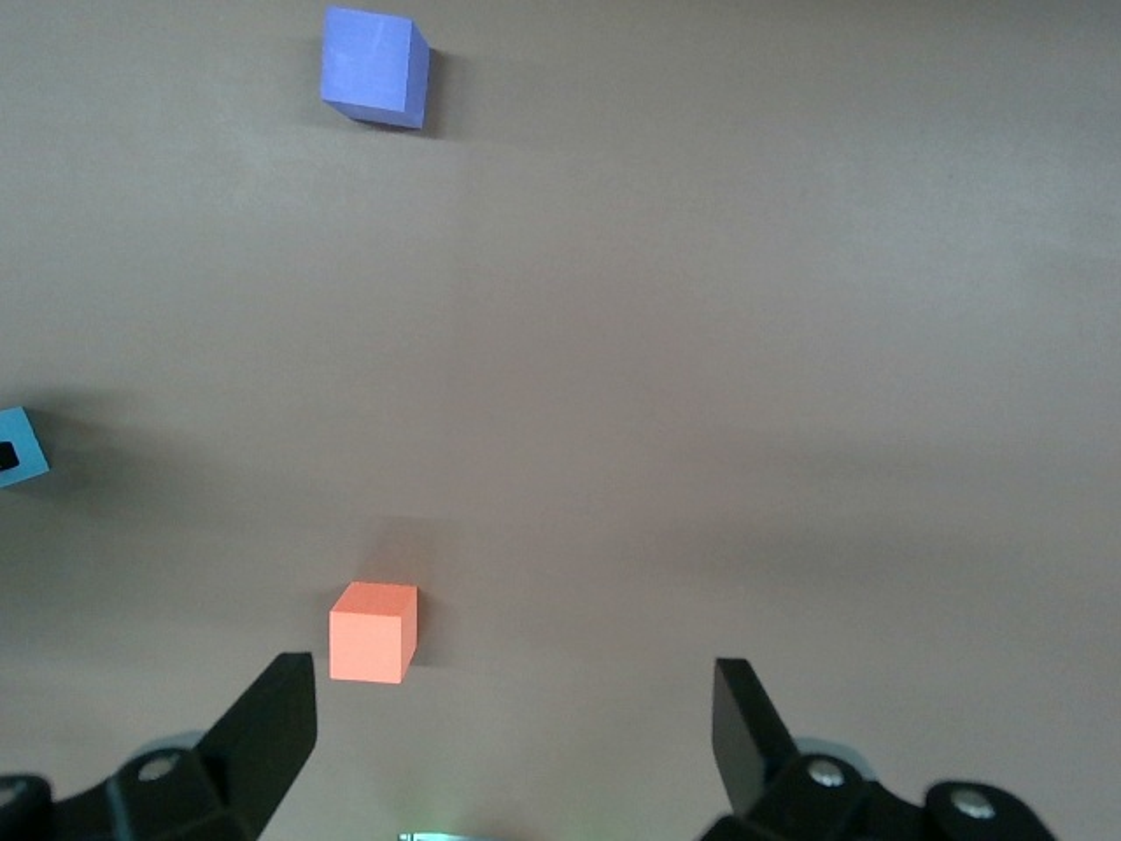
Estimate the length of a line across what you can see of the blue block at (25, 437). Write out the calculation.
Actual size ≈ 6.0 cm
Endpoints: (25, 410), (25, 480)
Size in the image = 480 - 410 = 70 px
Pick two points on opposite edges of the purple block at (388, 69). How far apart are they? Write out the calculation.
Actual size ≈ 7.8 cm
Endpoints: (321, 64), (429, 73)
Size in the image = √((429 - 321)² + (73 - 64)²) = 108 px
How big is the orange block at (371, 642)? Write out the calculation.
Actual size ≈ 8.4 cm
Endpoints: (369, 682), (376, 583)
Size in the image = √((376 - 369)² + (682 - 583)²) = 99 px
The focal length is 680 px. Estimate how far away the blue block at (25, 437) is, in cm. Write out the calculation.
Distance = focal length · actual size / size in the image = 680 · 6.0 / 70 = 58.3 cm
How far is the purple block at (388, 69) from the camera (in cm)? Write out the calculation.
Distance = focal length · actual size / size in the image = 680 · 7.8 / 108 = 49.1 cm
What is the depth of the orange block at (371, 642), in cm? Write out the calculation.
Distance = focal length · actual size / size in the image = 680 · 8.4 / 99 = 57.7 cm
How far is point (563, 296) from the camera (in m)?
0.56
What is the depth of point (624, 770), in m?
0.66
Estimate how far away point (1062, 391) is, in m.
0.57
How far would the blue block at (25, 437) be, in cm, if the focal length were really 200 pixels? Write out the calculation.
Distance = focal length · actual size / size in the image = 200 · 6.0 / 70 = 17.1 cm
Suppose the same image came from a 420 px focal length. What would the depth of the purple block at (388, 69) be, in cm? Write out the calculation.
Distance = focal length · actual size / size in the image = 420 · 7.8 / 108 = 30.3 cm
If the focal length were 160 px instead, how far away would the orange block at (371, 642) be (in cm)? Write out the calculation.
Distance = focal length · actual size / size in the image = 160 · 8.4 / 99 = 13.6 cm
